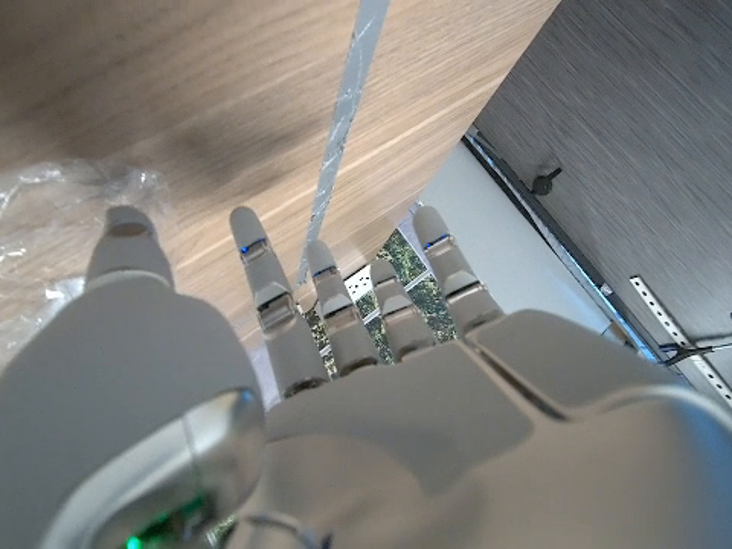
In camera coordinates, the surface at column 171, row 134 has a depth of 128 mm.
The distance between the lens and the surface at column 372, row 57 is 182 mm.
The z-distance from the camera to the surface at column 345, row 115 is 207 mm.
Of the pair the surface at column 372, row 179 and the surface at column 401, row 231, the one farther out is the surface at column 401, row 231.
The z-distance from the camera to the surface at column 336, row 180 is 276 mm.
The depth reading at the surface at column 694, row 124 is 1242 mm.
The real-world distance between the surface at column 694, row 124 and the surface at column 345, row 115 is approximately 1494 mm.
